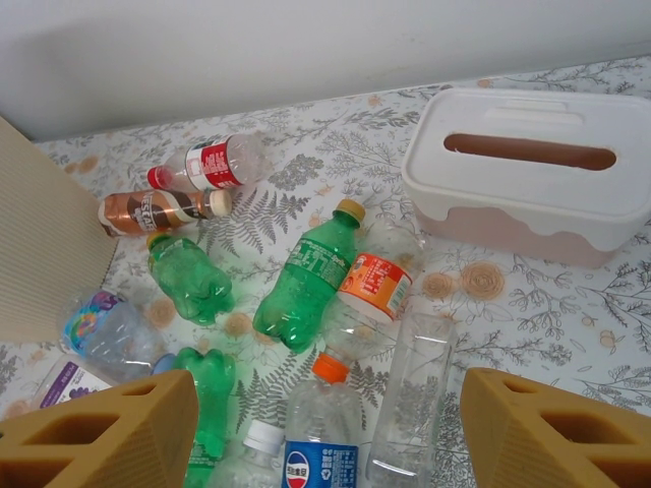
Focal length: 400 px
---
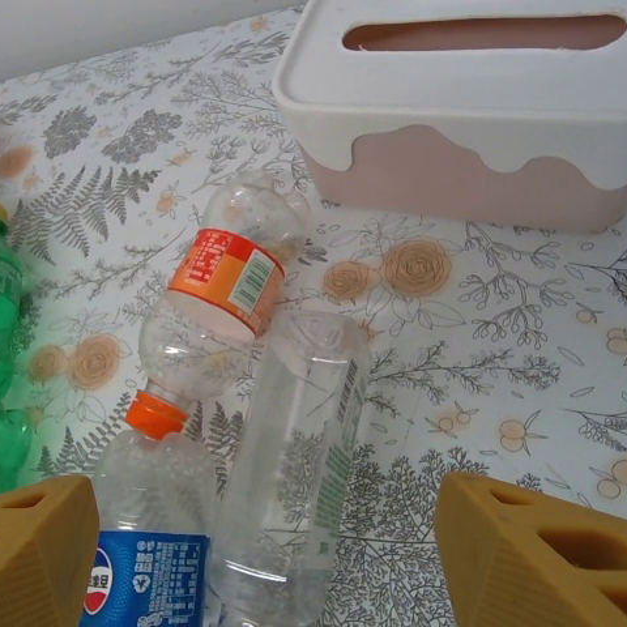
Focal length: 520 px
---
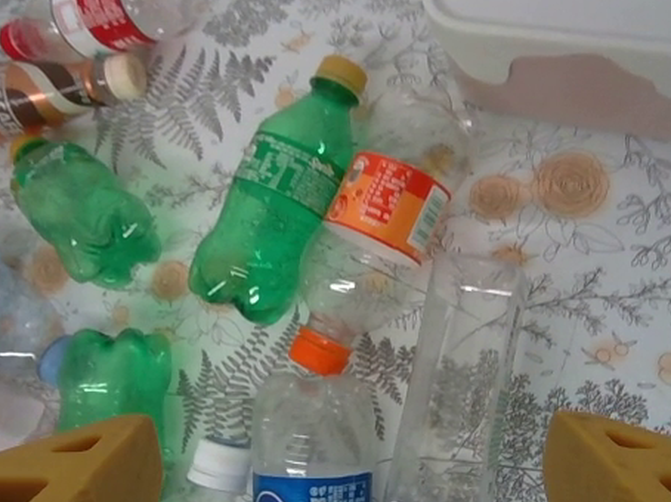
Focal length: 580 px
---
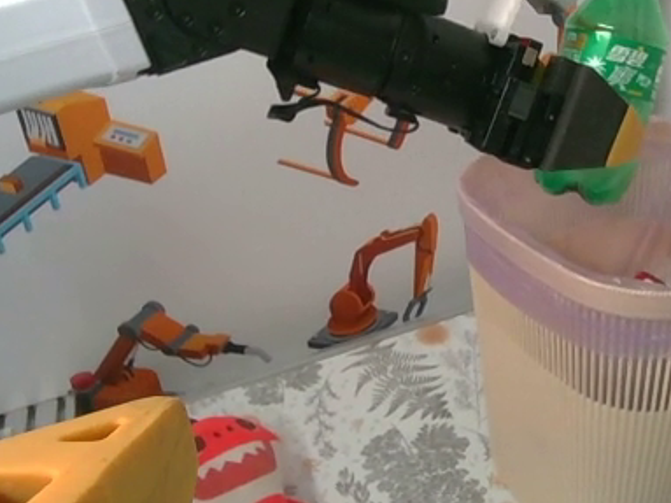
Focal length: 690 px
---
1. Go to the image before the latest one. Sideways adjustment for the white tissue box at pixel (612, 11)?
113 mm right
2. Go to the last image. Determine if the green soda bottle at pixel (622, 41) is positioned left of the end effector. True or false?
false
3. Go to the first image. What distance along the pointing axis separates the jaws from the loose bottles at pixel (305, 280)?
roughly 248 mm
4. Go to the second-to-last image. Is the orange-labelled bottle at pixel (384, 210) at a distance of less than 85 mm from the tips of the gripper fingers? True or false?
false
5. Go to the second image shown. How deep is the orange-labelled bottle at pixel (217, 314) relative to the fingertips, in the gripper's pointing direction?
roughly 171 mm
